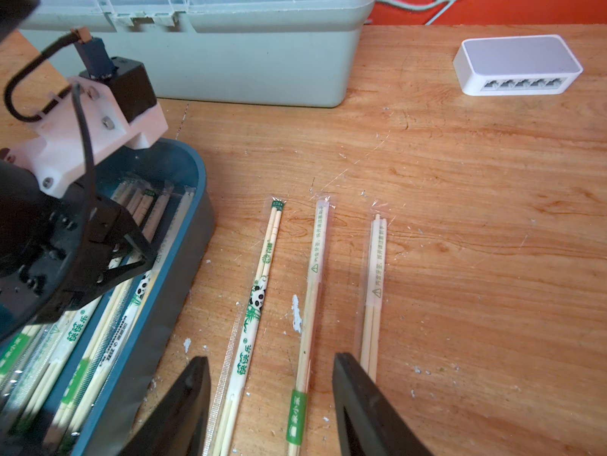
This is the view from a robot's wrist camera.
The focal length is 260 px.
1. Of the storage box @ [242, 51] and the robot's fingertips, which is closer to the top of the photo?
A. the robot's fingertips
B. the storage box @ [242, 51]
B. the storage box @ [242, 51]
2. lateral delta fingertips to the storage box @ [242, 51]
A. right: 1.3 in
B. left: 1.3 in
B. left: 1.3 in
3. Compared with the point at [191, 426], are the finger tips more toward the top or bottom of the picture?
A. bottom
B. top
B. top
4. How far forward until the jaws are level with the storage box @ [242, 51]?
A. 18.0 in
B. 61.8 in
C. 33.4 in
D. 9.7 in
D. 9.7 in
